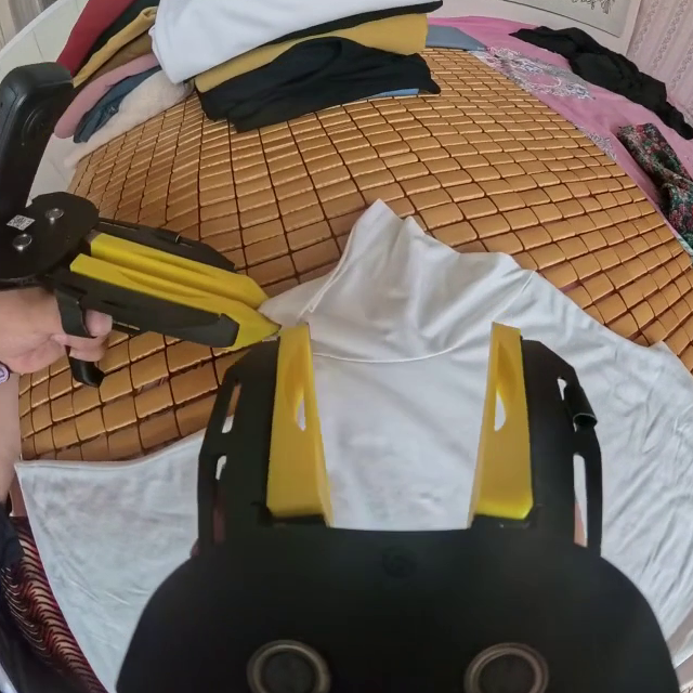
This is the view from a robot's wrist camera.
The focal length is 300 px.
Query: checking depth order, pixel (301, 69) or pixel (408, 449) nearer the camera?
[A] pixel (408, 449) [B] pixel (301, 69)
Result: [A]
Query: checking depth order, pixel (378, 172) or pixel (264, 511) nearer the camera?
[A] pixel (378, 172) [B] pixel (264, 511)
Result: [B]
Query: checking depth order, pixel (267, 458) or pixel (272, 182) nearer the camera?
[A] pixel (272, 182) [B] pixel (267, 458)
Result: [B]
